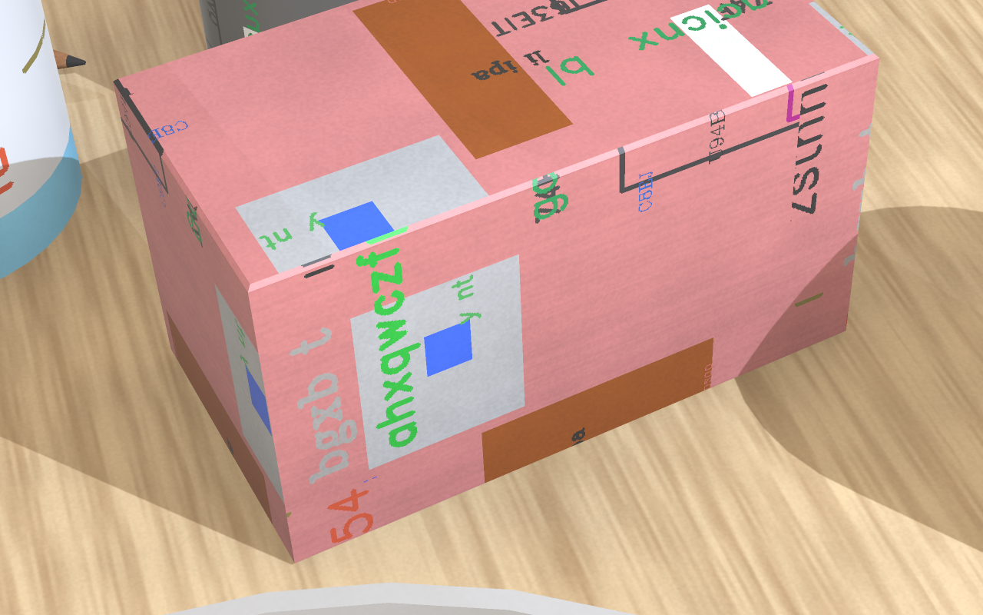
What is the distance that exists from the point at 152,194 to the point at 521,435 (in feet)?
0.267

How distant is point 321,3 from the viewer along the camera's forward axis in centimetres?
39.7

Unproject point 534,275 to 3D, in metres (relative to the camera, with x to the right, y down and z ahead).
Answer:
(0.007, -0.006, 0.335)

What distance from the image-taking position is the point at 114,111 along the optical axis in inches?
17.86

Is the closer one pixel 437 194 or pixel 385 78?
pixel 437 194

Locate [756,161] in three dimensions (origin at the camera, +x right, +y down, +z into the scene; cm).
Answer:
(4.7, -2.6, 34.5)

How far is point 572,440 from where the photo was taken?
36.9 cm

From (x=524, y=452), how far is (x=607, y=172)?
0.064 meters

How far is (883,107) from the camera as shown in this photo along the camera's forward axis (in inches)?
17.46

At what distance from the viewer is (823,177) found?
35.7 centimetres

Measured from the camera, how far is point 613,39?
1.145 ft

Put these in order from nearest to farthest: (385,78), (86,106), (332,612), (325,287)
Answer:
(332,612) < (325,287) < (385,78) < (86,106)

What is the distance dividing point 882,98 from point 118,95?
186 millimetres

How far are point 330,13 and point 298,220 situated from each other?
5.8cm

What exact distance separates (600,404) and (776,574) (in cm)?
4.7

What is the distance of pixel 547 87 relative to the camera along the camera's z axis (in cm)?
34.0

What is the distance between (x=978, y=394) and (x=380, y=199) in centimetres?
13.2

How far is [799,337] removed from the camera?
0.384 metres

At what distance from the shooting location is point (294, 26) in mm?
356

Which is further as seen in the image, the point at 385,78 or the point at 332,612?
the point at 385,78

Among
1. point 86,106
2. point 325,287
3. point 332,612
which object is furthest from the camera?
point 86,106

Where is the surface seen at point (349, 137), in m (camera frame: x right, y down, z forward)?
(-0.024, -0.029, 0.332)
